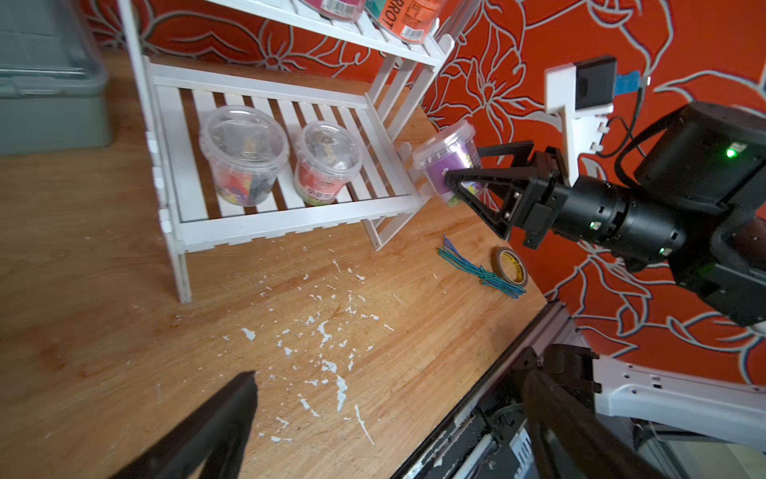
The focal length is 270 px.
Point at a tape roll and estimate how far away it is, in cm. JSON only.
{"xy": [509, 268], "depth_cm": 65.2}
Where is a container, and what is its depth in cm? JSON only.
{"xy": [243, 140], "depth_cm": 23.7}
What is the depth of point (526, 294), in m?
0.64
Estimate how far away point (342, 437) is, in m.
0.33
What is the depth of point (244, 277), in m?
0.37
